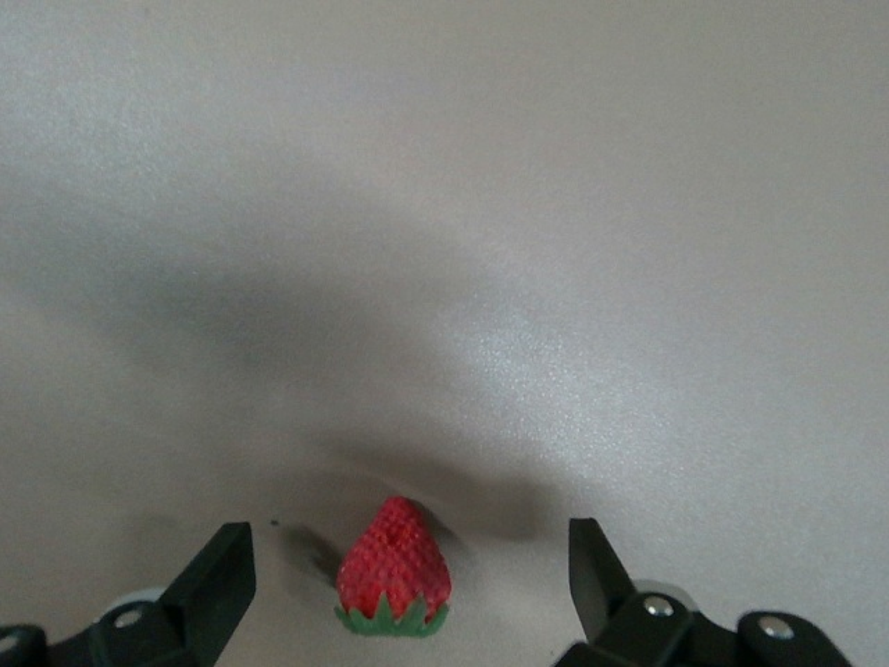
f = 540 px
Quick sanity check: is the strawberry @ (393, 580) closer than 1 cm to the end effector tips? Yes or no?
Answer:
no
